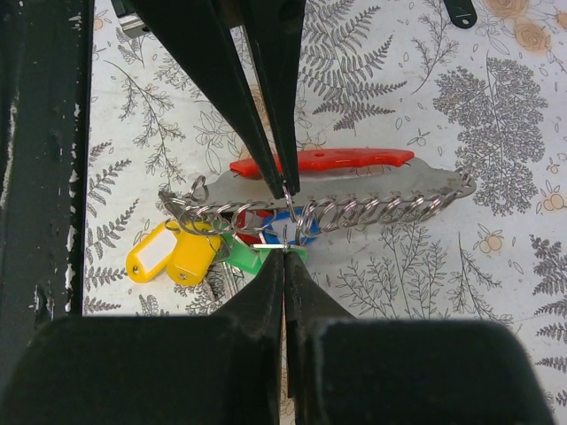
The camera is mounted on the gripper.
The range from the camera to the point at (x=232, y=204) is 16.6cm.
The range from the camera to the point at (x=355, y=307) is 21.7cm.
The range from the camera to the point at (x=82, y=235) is 22.0cm.
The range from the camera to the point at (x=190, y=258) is 19.6cm.
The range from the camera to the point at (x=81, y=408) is 2.9cm.
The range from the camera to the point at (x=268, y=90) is 11.6cm.
